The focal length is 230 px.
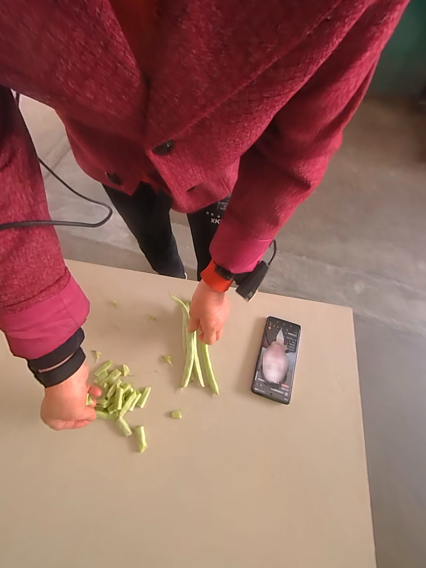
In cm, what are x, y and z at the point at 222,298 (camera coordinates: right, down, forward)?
(1.8, 2.6, 42.7)

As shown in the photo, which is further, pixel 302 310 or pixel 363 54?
pixel 302 310

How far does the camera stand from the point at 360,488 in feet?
1.283

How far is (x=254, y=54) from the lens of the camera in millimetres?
150

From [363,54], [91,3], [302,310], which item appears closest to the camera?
[91,3]

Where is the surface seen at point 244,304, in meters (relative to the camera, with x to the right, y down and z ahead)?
(0.073, 0.049, 0.545)

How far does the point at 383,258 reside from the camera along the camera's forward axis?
124.0 centimetres

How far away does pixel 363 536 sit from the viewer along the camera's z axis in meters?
0.361

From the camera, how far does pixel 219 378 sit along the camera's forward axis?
471 mm

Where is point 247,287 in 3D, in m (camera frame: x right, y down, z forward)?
(0.059, 0.006, 0.391)

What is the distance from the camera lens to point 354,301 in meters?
1.098

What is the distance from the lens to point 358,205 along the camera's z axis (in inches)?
59.01

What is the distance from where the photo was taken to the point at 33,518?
44.6 cm

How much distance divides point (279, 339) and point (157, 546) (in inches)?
17.71

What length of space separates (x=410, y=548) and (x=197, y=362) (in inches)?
40.31

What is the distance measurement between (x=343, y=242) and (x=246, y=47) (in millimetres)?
1351

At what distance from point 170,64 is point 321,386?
0.549 metres

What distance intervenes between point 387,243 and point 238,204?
1.318 meters

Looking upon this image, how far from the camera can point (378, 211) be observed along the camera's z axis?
1461 millimetres

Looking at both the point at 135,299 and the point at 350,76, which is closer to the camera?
the point at 350,76

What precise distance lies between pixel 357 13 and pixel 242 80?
0.070m

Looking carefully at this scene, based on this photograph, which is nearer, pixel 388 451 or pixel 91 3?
pixel 91 3

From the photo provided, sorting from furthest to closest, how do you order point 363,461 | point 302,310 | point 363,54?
point 302,310 > point 363,461 > point 363,54
